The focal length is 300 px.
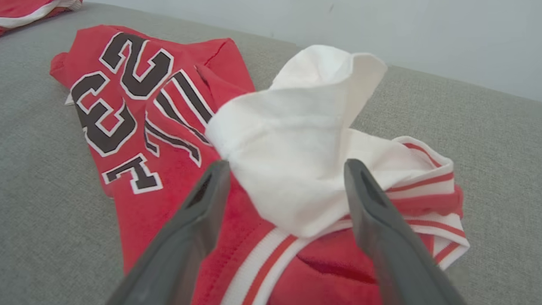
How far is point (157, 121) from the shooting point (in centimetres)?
17.0

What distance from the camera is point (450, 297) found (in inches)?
2.23

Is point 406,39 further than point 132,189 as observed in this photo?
Yes

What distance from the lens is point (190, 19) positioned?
63.6cm

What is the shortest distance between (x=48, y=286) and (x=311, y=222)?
0.14 meters

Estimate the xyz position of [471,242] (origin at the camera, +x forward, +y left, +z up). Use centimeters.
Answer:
(15.8, -11.3, -5.1)

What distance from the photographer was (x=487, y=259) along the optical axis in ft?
0.50

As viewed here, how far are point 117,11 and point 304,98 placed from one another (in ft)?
1.57

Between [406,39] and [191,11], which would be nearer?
[406,39]

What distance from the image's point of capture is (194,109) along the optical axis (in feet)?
0.55

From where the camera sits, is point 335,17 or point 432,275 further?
point 335,17

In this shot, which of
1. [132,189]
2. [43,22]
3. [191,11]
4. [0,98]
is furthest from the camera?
[191,11]

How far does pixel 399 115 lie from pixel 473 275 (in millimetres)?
136

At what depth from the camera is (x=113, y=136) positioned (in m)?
0.20

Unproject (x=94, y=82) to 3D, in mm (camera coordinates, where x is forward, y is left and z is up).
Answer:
(227, 133, 53)

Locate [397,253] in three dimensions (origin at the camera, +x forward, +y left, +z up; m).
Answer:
(0.068, -0.030, -0.024)

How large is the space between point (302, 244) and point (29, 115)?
0.26 m

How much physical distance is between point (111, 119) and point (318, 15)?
406 mm

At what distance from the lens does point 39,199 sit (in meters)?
0.20

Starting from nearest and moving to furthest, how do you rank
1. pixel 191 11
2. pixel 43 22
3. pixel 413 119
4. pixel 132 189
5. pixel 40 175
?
pixel 132 189
pixel 40 175
pixel 413 119
pixel 43 22
pixel 191 11

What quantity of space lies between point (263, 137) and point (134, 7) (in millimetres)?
740

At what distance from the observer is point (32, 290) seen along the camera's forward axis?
0.16 metres

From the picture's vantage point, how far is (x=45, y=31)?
38.7 cm
